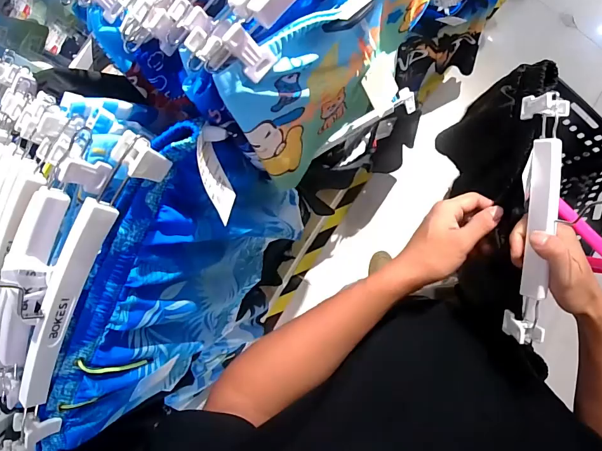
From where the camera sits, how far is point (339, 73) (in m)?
0.380

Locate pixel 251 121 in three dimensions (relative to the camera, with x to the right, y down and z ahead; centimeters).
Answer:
(-4.7, -8.7, 32.7)

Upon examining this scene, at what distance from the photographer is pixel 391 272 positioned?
0.370 metres

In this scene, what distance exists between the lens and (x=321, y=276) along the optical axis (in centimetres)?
156.5

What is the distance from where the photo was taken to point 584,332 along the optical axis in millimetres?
313

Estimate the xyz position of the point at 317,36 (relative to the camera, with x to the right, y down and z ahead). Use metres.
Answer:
(0.004, -0.162, 0.310)

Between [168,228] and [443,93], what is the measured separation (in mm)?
1471

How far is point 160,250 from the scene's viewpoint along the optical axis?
1.164ft

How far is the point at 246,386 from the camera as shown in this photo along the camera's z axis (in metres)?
0.368

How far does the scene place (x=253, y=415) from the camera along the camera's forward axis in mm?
333

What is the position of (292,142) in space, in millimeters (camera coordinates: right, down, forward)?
(-12, -86, 405)

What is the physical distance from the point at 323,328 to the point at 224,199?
15.6cm

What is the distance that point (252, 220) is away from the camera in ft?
1.615

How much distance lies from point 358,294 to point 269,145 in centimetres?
16.9

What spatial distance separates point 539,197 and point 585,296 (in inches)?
4.19

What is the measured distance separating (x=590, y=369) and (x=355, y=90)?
0.418m

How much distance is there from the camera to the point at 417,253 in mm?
368
